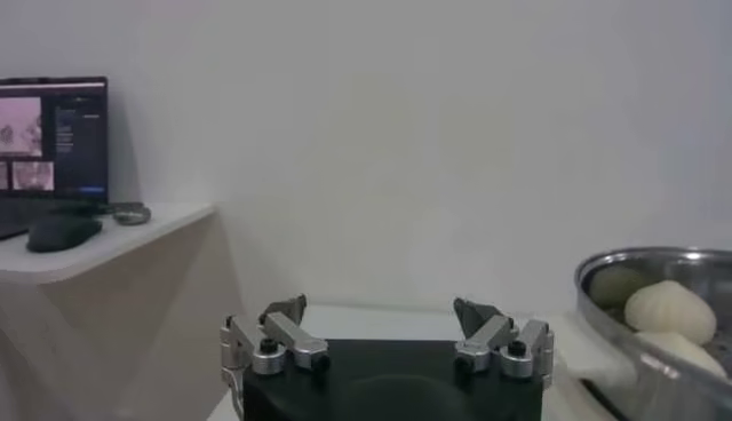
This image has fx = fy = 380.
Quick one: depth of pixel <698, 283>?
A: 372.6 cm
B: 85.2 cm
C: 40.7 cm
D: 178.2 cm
C
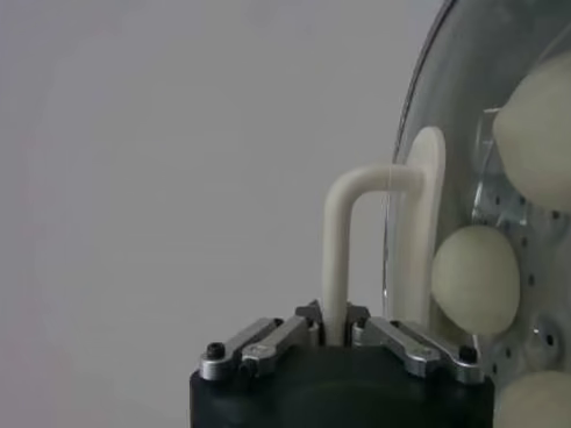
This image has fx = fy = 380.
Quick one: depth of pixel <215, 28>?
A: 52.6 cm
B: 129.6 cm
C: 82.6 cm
A
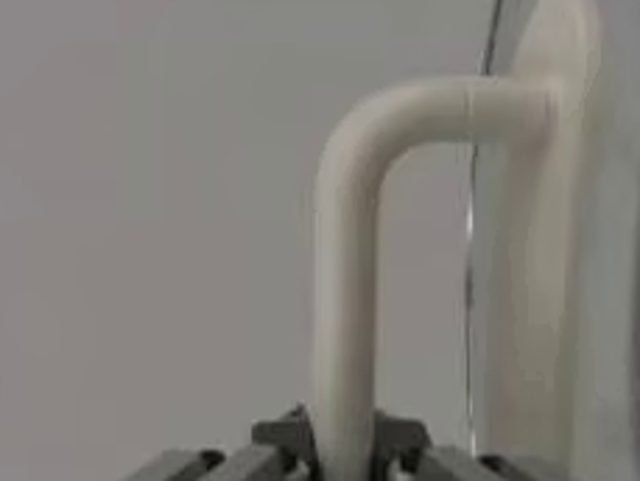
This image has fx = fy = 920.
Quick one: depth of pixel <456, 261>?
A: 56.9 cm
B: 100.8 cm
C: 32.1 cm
A
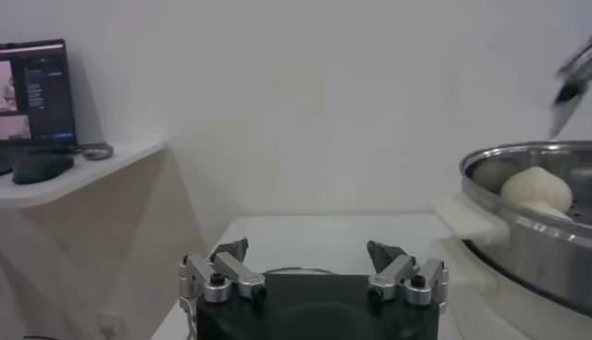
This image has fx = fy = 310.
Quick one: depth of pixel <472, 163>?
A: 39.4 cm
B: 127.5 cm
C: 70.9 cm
A
